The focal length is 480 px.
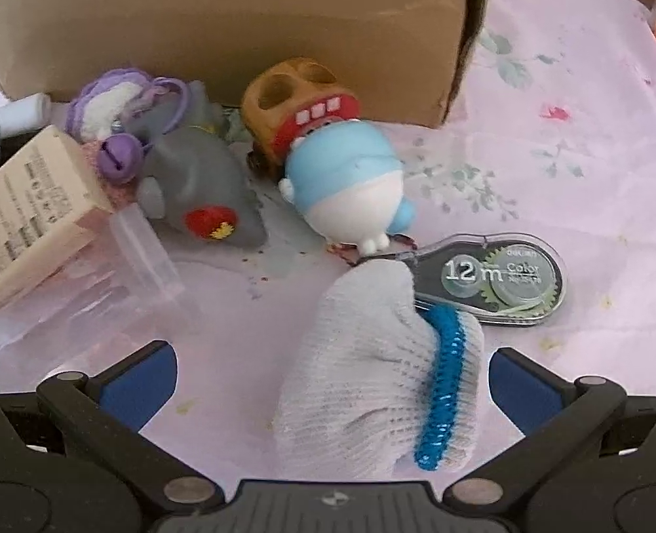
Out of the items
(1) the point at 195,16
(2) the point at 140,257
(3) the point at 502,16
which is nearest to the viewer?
(2) the point at 140,257

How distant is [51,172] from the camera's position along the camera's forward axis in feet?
0.513

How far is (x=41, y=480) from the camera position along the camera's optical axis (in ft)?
0.171

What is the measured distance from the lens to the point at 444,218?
21.4 centimetres

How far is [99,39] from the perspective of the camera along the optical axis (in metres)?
0.215

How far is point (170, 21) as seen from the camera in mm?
201

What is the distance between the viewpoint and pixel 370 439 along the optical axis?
0.448 feet

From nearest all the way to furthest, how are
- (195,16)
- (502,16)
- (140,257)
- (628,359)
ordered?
(140,257)
(628,359)
(195,16)
(502,16)

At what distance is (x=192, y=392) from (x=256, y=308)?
0.042 metres

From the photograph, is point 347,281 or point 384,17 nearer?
point 347,281

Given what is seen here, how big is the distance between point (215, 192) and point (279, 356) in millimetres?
66

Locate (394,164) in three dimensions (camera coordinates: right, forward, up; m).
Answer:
(0.025, 0.183, 0.039)

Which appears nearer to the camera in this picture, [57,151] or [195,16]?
[57,151]

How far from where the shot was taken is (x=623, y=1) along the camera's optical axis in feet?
1.017

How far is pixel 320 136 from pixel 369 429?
0.358ft

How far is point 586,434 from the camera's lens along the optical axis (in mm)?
67

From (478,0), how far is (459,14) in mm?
10

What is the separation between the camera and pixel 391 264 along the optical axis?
0.164 m

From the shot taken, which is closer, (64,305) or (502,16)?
(64,305)

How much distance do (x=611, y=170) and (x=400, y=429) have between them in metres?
0.185

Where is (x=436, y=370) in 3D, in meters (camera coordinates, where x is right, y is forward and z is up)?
(0.034, 0.149, -0.033)

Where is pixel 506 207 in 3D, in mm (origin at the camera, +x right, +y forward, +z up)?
(84, 216, 27)

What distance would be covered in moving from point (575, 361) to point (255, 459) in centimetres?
13.0
